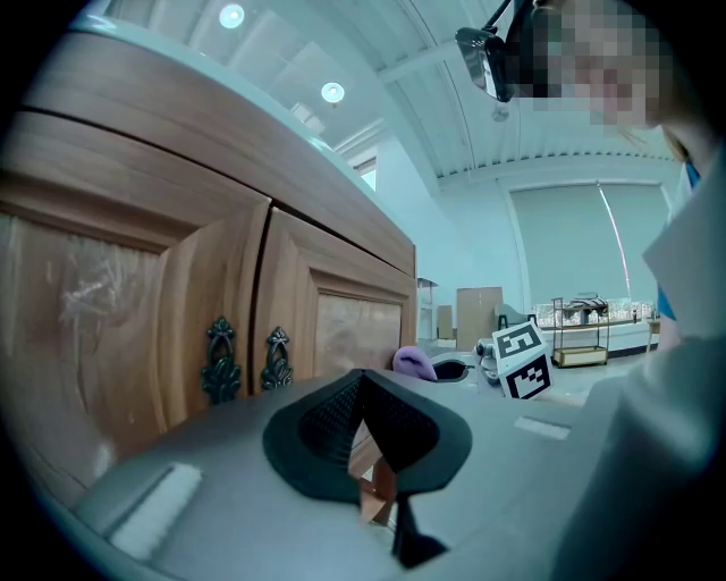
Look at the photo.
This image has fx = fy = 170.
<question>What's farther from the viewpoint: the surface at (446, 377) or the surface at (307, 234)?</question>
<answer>surface at (446, 377)</answer>
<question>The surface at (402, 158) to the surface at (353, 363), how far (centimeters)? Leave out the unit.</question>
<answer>436.3</answer>
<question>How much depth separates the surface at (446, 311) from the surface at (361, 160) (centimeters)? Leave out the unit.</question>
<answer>194.6</answer>
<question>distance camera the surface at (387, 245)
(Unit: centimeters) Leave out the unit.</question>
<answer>24.2</answer>
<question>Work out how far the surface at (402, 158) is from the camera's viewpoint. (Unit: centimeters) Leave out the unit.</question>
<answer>328.1</answer>
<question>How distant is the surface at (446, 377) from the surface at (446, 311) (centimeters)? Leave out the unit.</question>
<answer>240.3</answer>
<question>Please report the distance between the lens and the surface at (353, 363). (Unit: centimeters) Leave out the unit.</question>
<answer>17.5</answer>
